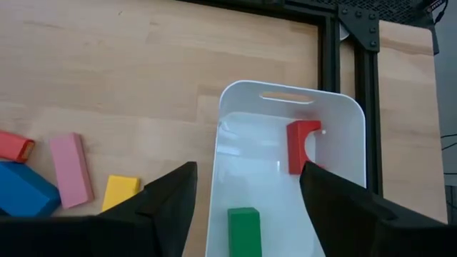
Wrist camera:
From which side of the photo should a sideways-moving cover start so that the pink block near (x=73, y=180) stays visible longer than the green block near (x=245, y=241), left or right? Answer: Right.
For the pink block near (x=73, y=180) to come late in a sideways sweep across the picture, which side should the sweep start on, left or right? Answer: Right.
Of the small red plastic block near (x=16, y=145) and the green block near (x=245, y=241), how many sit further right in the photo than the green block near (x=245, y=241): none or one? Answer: None.
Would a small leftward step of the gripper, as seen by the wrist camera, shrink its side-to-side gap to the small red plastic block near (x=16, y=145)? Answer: Yes.
